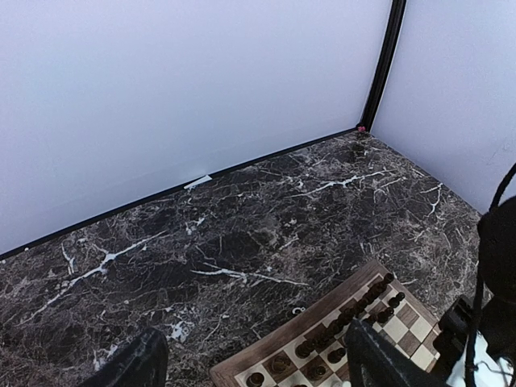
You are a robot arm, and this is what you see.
Q: how far is the checkered wooden board at (411, 330) off the gripper line vertically in the hand cam
[1] down: 20.3 centimeters [2] up: 20.3 centimeters
A: [1]
Q: What's the along-axis gap between the gripper tips and the checkered wooden board at (411, 330)?
[1] 7.4 centimeters [2] 13.9 centimeters
A: [2]
Q: left or right for the checkered wooden board at (411, 330)
[1] right [2] left
A: [1]
